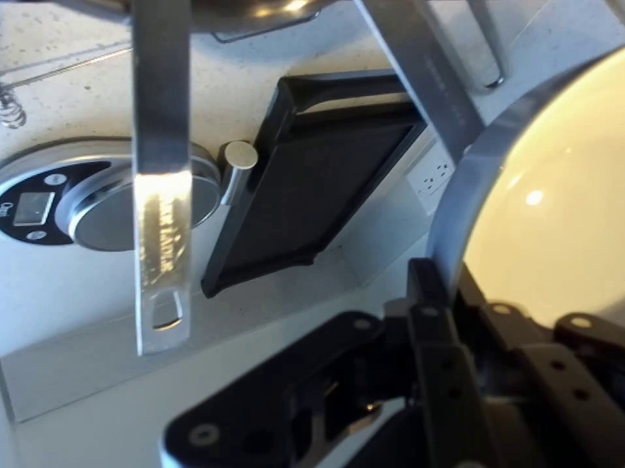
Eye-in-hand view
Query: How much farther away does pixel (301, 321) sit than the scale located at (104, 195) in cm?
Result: 51.7 cm
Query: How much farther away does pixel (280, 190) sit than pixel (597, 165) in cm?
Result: 41.6 cm
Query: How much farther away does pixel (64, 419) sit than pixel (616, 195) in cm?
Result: 57.9 cm
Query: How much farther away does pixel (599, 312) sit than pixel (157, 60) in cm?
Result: 5.5 cm
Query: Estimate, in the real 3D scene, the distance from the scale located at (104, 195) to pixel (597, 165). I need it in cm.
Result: 39.8 cm
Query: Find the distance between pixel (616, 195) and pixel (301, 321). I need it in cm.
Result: 81.2 cm
